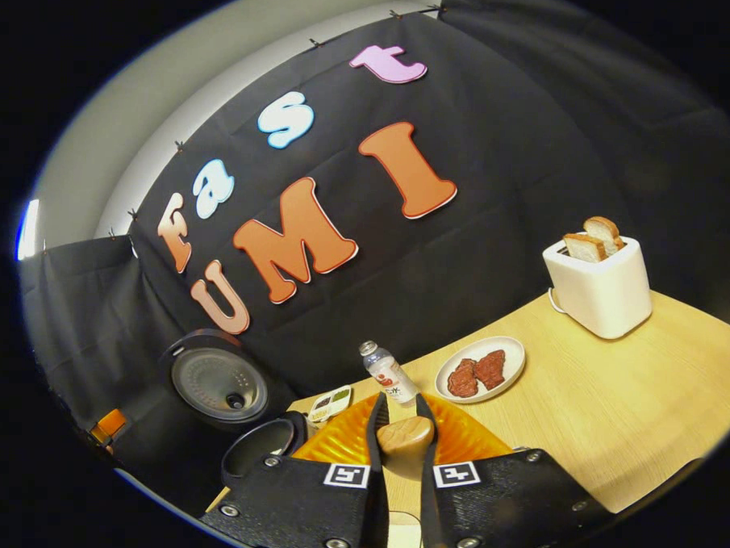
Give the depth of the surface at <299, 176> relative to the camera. 70.0 cm
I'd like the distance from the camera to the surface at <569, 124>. 45.7 cm
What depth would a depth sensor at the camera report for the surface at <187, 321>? 99.1 cm
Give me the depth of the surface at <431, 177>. 61.9 cm
